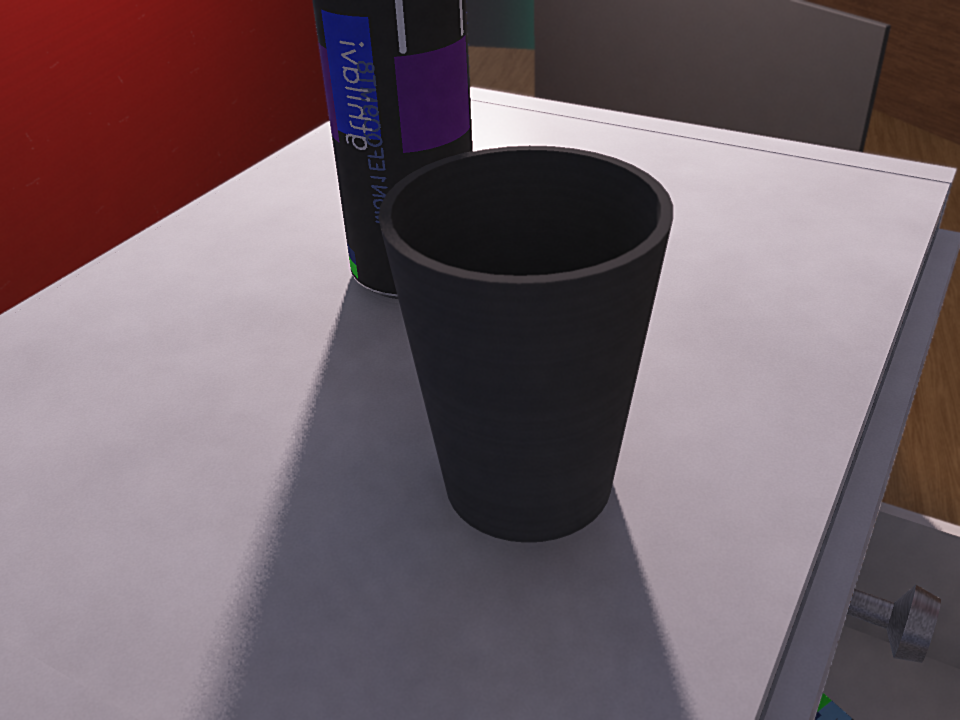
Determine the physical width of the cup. 6.2 cm
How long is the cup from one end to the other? 10.7 cm
